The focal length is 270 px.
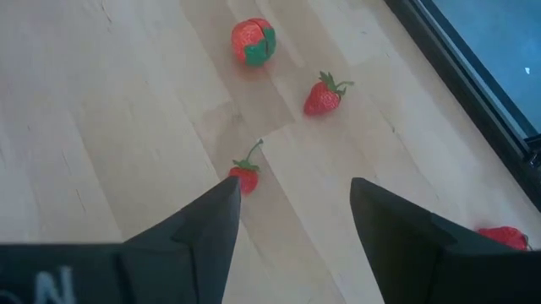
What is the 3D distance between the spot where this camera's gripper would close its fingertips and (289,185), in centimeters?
15.1

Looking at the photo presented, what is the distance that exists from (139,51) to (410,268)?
0.29 meters

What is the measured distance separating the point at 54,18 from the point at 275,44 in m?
0.22

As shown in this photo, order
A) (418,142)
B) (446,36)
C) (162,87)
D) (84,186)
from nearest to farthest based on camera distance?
(84,186) → (162,87) → (418,142) → (446,36)

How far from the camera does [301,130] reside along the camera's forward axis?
27.8 cm

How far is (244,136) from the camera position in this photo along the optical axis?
26.6 centimetres

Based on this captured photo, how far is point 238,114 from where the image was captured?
271 millimetres

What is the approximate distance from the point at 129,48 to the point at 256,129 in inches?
5.92

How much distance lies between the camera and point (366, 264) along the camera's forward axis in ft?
0.81

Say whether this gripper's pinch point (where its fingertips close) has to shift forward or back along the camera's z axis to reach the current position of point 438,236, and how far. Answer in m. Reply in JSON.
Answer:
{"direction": "back", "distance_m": 0.046}

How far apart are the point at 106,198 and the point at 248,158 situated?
12.5cm

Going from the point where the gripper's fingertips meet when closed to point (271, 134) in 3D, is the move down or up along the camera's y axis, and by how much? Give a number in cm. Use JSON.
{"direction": "up", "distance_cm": 3.6}

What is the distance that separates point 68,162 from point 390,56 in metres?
0.35

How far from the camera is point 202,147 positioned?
0.26 meters

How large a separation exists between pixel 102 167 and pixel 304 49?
0.23 m

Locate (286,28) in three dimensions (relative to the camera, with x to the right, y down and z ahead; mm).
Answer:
(18, -141, 312)

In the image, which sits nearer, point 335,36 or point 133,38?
point 133,38

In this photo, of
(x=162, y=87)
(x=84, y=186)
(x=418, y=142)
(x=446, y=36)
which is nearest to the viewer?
(x=84, y=186)

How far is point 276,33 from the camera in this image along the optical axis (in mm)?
308

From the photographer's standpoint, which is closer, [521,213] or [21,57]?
[21,57]

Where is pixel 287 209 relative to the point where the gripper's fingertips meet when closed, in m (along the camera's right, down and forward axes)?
(0.006, 0.034, 0.143)

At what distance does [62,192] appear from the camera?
227mm

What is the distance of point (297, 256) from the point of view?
242mm

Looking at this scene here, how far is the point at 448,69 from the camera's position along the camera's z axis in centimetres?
32.0

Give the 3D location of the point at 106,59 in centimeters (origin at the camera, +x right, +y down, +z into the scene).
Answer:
(-15.8, -9.0, 26.6)

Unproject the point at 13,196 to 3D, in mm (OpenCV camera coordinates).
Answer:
(-206, 35, 220)
